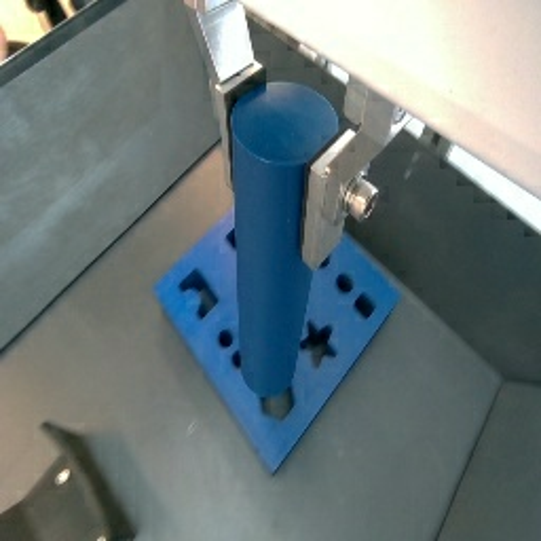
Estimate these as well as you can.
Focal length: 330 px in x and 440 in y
Which one is deeper in the image, point (136,438) or point (303,151)? Answer in JSON.
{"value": "point (136,438)"}
Estimate, in the real 3D scene, the distance from point (404,493) to point (108,62). Answer in m. Answer in JSON.
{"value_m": 0.600}
Please estimate how far point (506,220) lies from point (132,28). Answer in m. Answer in JSON.
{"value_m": 0.547}
Compute the norm of the vector from point (303,151) to point (163,315). Answer in m. Answer in JSON.
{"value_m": 0.399}
What is the depth value of point (132,28) (m)? Answer in JSON.
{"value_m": 0.506}
